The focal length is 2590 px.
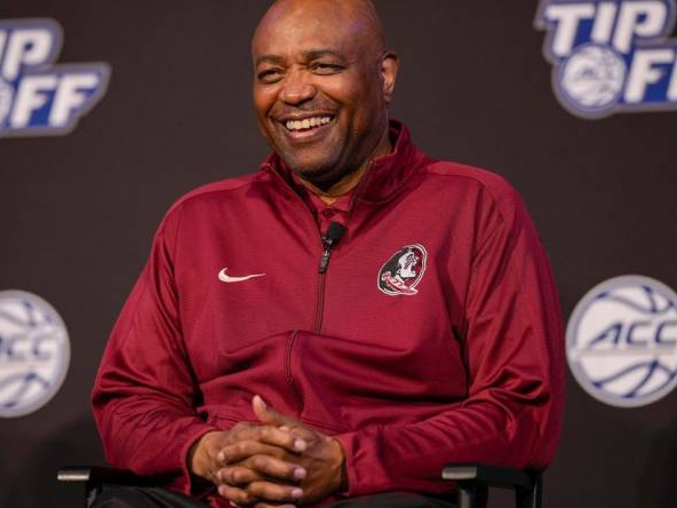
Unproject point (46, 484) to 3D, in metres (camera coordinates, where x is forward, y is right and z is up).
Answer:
(7.71, -0.87, -0.69)

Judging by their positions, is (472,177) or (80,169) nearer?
(472,177)

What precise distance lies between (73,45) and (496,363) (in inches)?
132

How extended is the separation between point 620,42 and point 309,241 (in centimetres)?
204

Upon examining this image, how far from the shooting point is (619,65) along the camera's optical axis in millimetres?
7041

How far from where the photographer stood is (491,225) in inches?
201

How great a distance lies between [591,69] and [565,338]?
0.76 m

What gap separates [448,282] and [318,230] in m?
0.37

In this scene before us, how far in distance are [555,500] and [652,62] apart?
121cm

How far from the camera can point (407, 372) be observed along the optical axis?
4.90 metres

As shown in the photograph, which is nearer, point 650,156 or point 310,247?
point 310,247

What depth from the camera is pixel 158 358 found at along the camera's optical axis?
5.28 metres

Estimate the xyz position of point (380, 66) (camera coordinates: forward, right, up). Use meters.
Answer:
(5.50, 0.09, 0.40)

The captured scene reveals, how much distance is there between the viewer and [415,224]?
16.9ft

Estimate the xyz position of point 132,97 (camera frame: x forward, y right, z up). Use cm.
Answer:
(782, -62, 47)

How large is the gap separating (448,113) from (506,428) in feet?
8.96

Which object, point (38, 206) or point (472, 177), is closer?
point (472, 177)

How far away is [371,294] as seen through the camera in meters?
5.00

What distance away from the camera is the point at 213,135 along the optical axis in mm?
7679

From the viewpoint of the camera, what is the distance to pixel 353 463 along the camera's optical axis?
4.50 metres

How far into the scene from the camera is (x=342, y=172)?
215 inches
